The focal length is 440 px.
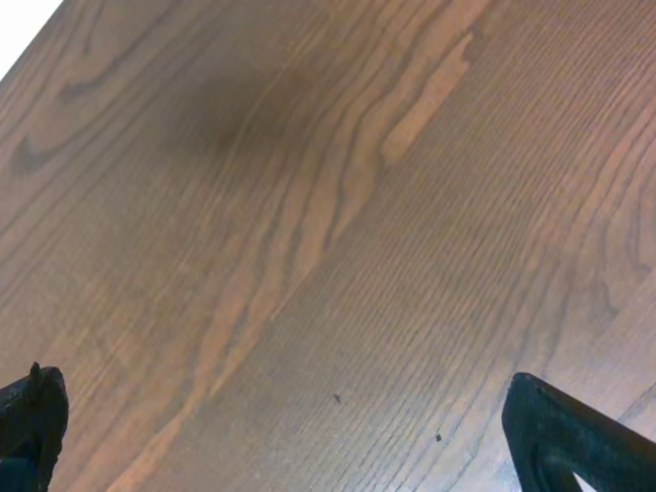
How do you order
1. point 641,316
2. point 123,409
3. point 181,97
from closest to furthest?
1. point 641,316
2. point 123,409
3. point 181,97

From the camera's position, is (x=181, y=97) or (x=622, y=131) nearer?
(x=622, y=131)

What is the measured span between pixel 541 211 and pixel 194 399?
290 mm

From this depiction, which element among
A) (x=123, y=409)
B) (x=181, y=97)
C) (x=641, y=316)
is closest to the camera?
(x=641, y=316)

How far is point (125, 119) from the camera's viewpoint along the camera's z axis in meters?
0.374

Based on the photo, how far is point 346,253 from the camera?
0.337 metres

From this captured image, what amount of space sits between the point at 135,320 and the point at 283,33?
0.268 metres

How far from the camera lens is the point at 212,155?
14.19 inches

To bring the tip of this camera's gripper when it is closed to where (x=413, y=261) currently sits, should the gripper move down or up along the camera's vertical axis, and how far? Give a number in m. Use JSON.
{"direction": "up", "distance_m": 0.023}

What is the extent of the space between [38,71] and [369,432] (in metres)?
0.430

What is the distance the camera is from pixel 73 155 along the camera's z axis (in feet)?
1.227

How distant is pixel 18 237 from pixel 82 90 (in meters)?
0.145

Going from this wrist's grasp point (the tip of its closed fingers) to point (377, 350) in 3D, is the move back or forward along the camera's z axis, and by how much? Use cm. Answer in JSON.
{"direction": "forward", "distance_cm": 23.0}

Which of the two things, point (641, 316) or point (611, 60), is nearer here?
point (641, 316)

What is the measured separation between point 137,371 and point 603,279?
34.6cm

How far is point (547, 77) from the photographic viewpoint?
13.48 inches

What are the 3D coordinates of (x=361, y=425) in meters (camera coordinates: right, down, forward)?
(0.023, 0.127, 0.318)

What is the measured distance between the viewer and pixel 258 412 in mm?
326

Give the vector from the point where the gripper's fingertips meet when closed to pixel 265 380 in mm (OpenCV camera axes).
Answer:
(-37, 66, 234)

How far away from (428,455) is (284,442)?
0.100 meters

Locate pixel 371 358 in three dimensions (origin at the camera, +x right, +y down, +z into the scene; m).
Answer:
(0.030, 0.081, 0.324)

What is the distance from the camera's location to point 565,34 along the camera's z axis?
1.136ft

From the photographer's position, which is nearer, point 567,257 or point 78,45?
point 567,257

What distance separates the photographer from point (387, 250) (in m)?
0.334

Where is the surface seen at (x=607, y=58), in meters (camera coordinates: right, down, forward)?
(0.202, -0.137, 0.340)

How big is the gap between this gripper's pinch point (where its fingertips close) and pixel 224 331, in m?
0.255

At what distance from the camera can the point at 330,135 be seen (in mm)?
353
